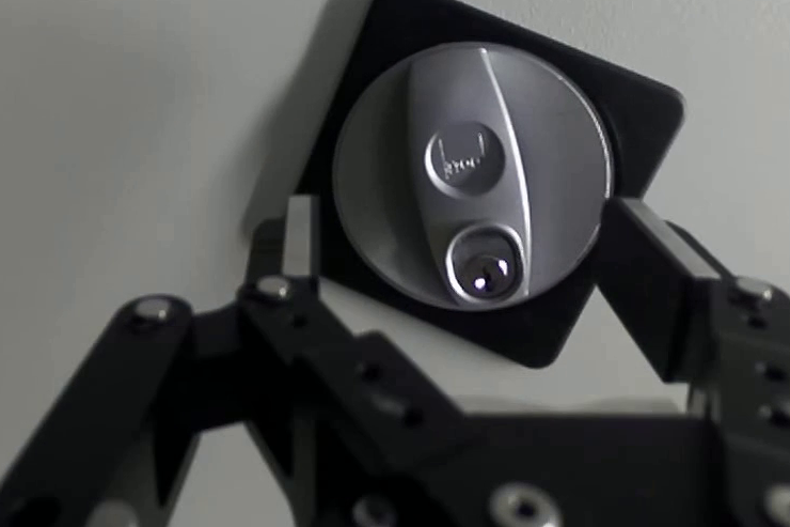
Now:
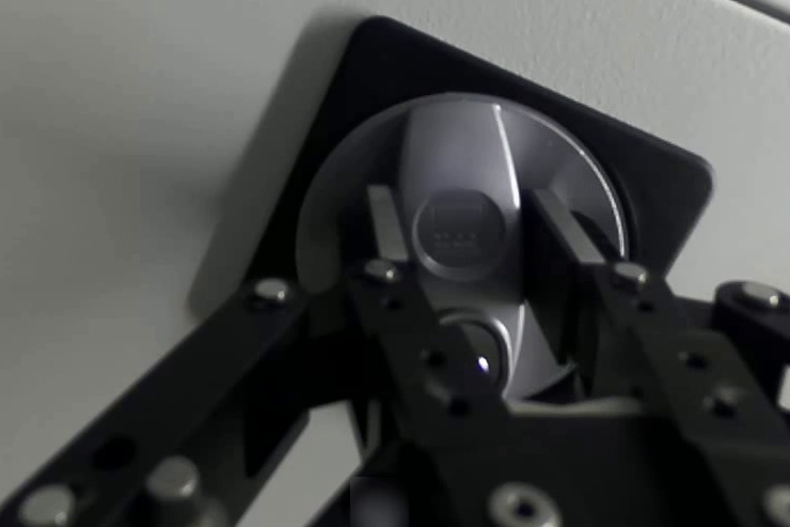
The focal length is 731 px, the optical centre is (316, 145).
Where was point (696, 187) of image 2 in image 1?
[670, 114]
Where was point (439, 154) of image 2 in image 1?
[452, 93]
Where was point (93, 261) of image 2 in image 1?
[159, 199]
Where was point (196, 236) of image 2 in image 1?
[247, 174]
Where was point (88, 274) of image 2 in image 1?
[154, 210]
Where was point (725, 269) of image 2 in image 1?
[698, 185]
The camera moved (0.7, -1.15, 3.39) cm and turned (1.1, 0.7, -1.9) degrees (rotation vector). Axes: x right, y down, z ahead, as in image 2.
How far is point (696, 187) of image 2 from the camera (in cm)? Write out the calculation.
Same point in image 1: (670, 114)
Lens distortion: small
Corrected for the turn = (670, 114) rotated by (-1.1, -0.7, 1.9) degrees = (659, 140)
Shift in y = 140 - 187 = -47 px
Pixels from centre = 140 - 145 = -5 px
Depth = (focal length * move down - pixels from centre * move ahead) / shift = (731 * (-1.15) - (-5) * 3.39) / (-47) = (-840.65 - (-16.95)) / (-47) = -823.7 / (-47) = 17.5 cm
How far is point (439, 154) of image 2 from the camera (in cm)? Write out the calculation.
Same point in image 1: (452, 93)
Lens distortion: small
Corrected for the turn = (452, 93) rotated by (-1.1, -0.7, 1.9) degrees = (444, 112)
Shift in y = 112 - 154 = -42 px
Pixels from centre = 112 - 145 = -33 px
Depth = (focal length * move down - pixels from centre * move ahead) / shift = (731 * (-1.15) - (-33) * 3.39) / (-42) = (-840.65 - (-111.87)) / (-42) = -728.78 / (-42) = 17.4 cm
